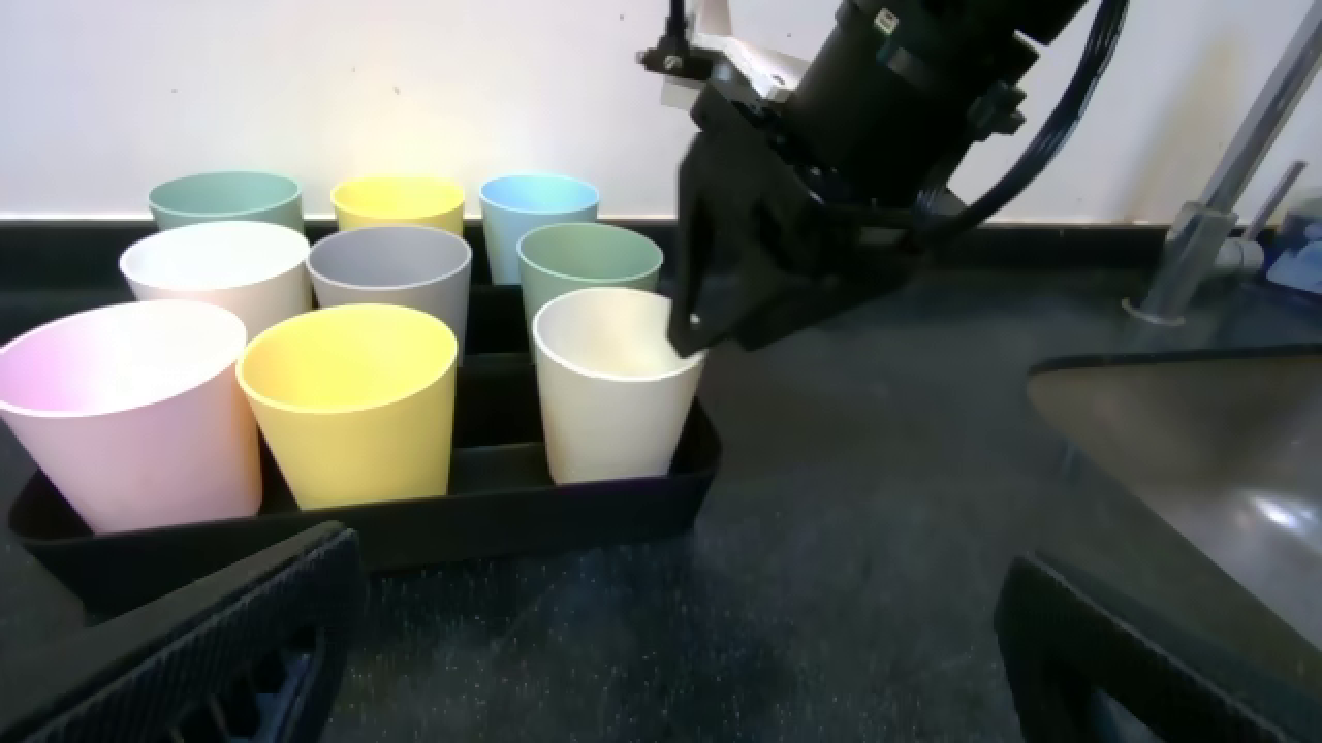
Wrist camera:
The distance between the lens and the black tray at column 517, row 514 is 274 mm.
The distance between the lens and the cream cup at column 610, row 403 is 263 mm.
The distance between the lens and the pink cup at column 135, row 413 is 212 mm.
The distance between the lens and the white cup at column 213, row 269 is 324 mm.
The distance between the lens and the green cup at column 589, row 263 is 386 mm.
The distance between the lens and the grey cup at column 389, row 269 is 347 mm.
